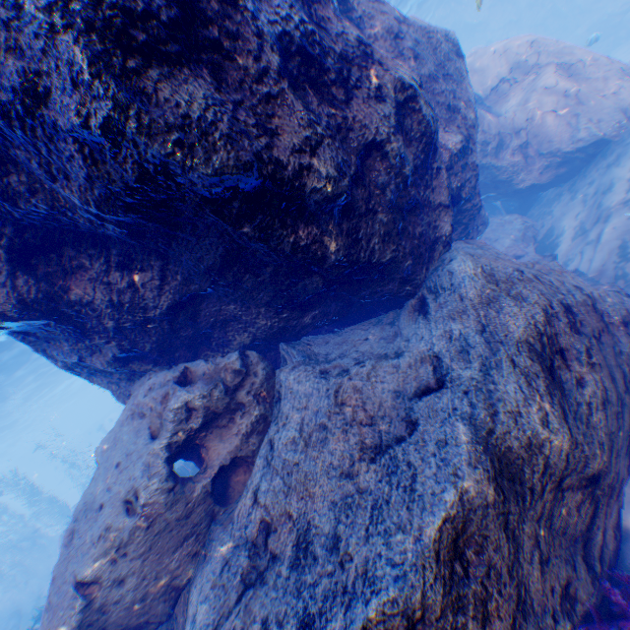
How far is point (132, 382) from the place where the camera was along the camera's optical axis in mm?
5652

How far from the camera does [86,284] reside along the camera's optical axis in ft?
12.4

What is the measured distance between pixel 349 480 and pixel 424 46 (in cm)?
799

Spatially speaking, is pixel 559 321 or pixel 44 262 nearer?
pixel 44 262

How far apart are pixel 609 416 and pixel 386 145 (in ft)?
12.8

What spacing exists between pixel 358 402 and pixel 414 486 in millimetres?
1247

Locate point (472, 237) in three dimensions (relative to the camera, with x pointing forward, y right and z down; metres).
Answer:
(7.57, 3.77, -1.86)

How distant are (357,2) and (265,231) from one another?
5.30m

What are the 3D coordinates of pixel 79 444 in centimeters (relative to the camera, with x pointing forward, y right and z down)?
(5028, -3763, 2066)

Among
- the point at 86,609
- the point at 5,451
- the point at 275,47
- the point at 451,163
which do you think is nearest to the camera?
the point at 275,47

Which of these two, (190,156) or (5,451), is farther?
(5,451)

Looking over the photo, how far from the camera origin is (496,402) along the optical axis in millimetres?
3053

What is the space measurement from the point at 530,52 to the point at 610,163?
531 cm

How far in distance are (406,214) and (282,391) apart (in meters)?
3.02

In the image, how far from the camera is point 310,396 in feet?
14.0

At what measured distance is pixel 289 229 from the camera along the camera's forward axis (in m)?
3.27

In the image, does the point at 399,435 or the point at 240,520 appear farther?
the point at 240,520

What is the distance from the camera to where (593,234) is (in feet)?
25.6

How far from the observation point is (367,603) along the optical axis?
2.28 m

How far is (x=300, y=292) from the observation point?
446 centimetres

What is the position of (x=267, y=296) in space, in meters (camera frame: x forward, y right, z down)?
(4.51, -0.68, -0.26)

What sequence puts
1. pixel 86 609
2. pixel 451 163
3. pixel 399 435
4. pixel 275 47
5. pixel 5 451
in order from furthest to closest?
pixel 5 451 > pixel 451 163 > pixel 86 609 > pixel 399 435 > pixel 275 47

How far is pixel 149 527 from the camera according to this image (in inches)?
151
